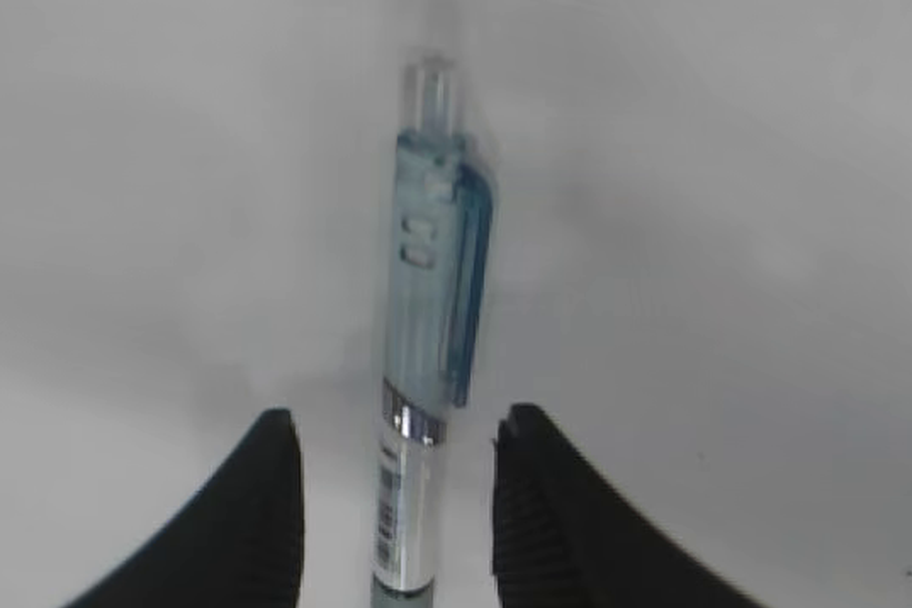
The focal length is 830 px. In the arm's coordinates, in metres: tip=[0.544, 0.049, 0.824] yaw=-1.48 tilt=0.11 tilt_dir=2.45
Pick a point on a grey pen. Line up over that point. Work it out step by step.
Grey pen: pixel (440, 225)
Where the gripper would land: (399, 352)
Gap right in the picture ~ 0.006 m
Gap up in the picture ~ 0.023 m
Picture right, in the arm's axes = (cos(yaw), sin(yaw)) = (cos(-1.48), sin(-1.48)) = (0.091, -0.996)
Picture up, in the arm's axes = (-sin(yaw), cos(yaw)) = (0.996, 0.091)
Move = gap right * picture right + gap up * picture up = 0.006 * (0.091, -0.996) + 0.023 * (0.996, 0.091) = (0.023, -0.004) m
Goal = tip + move = (0.544, 0.049) + (0.023, -0.004) = (0.567, 0.045) m
Length of the move = sqrt(0.023**2 + (-0.004)**2) = 0.023 m
Lined up to begin with (within 0.02 m)? 0.023 >= 0.02, so no
